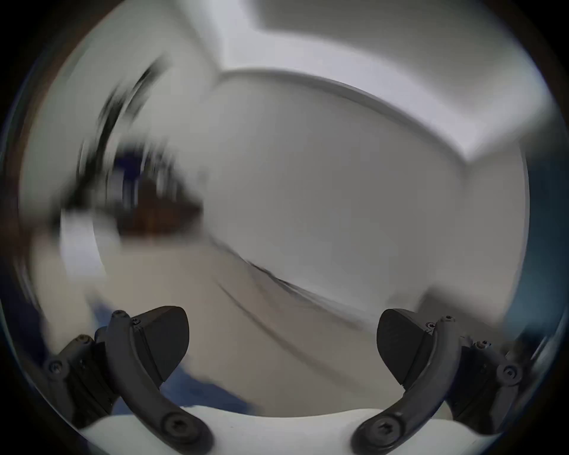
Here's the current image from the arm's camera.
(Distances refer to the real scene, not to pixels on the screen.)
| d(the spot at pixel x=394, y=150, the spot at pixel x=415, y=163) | 19 cm |
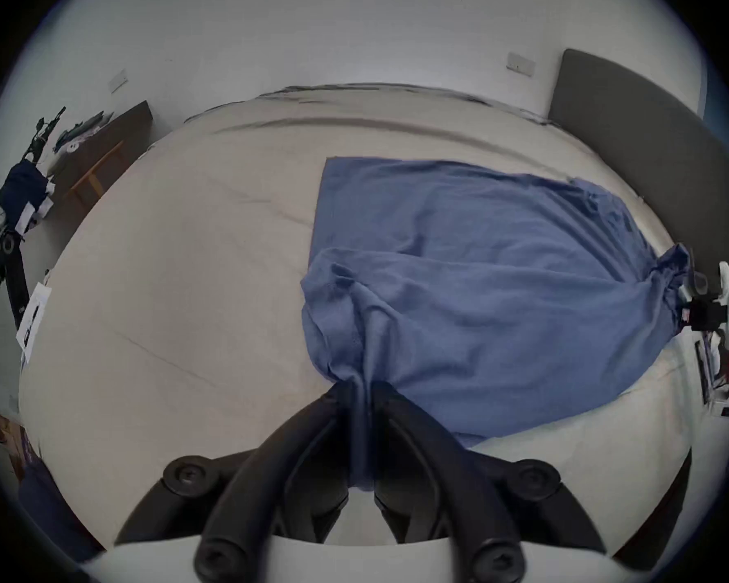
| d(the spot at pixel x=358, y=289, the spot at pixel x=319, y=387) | 8 cm |
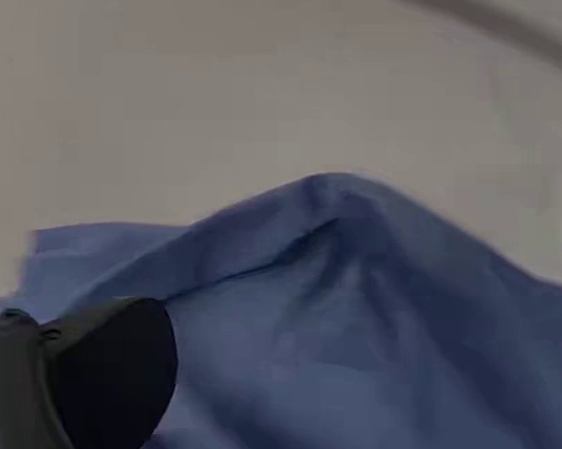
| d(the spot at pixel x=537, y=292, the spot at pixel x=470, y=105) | 11 cm |
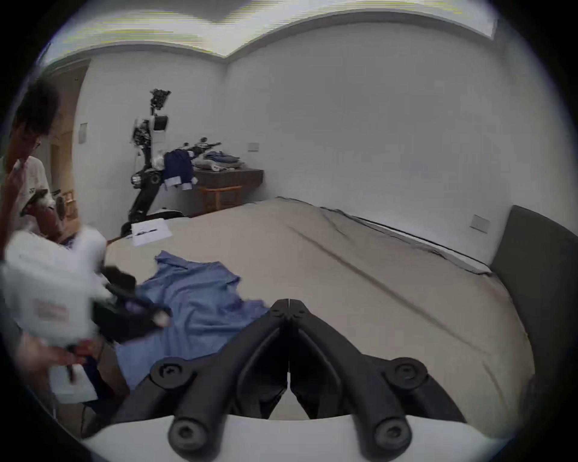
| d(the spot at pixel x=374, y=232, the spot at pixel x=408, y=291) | 59 cm |
